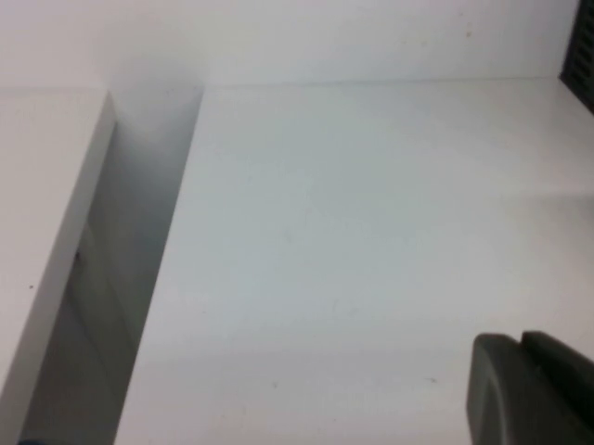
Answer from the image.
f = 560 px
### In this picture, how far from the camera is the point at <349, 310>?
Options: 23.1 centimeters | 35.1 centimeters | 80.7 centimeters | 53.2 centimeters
35.1 centimeters

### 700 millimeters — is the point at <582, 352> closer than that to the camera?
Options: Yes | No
Yes

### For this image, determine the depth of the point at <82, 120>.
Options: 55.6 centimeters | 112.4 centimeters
55.6 centimeters

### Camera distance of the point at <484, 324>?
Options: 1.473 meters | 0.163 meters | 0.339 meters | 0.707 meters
0.339 meters

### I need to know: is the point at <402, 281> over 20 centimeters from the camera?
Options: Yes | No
Yes

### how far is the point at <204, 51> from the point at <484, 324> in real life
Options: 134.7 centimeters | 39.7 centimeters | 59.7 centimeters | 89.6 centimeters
39.7 centimeters

